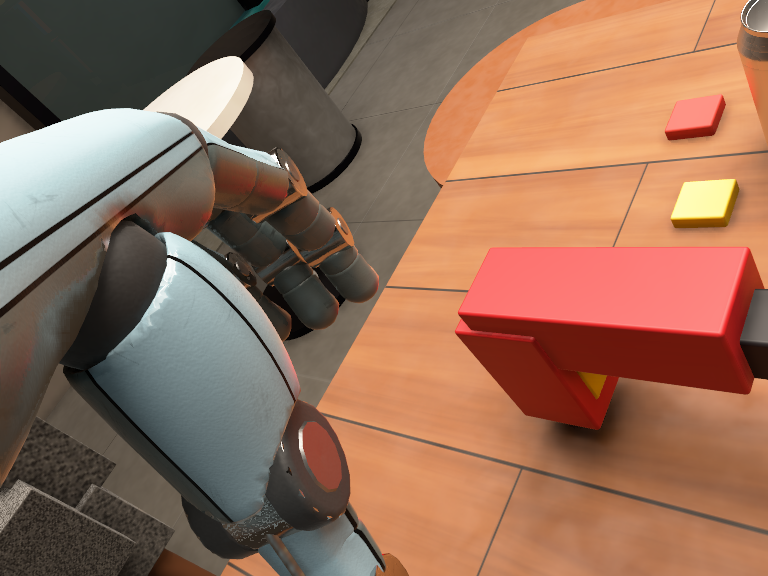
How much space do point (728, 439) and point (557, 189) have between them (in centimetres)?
26.4

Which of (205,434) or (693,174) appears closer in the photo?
(205,434)

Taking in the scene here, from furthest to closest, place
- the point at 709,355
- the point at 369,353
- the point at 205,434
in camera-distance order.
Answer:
the point at 369,353, the point at 709,355, the point at 205,434

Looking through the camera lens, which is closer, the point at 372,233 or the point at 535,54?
the point at 535,54

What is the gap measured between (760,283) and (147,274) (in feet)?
0.88

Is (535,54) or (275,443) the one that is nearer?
(275,443)

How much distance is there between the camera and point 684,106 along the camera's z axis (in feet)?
1.73

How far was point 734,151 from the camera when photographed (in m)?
0.48

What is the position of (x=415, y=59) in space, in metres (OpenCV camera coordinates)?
(0.136, -0.990, 2.961)

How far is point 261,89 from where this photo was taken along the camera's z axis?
2430 millimetres

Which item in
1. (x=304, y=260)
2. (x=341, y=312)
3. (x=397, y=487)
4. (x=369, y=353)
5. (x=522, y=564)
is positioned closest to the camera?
(x=304, y=260)

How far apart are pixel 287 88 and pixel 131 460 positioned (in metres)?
1.39

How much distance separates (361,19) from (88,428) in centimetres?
239.1

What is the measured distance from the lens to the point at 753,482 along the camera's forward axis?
340 mm

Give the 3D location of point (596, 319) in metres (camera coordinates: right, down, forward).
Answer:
(0.092, 0.014, 0.297)

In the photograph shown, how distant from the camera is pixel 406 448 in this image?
48.2 centimetres

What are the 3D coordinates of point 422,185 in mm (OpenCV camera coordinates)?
(129, -343, 2287)

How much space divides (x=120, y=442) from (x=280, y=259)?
7.687ft

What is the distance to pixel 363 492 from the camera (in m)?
0.48

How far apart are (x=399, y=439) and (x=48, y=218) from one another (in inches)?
16.65

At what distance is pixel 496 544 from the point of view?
15.63 inches

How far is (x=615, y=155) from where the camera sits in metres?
0.55

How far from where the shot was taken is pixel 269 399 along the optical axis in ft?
0.37
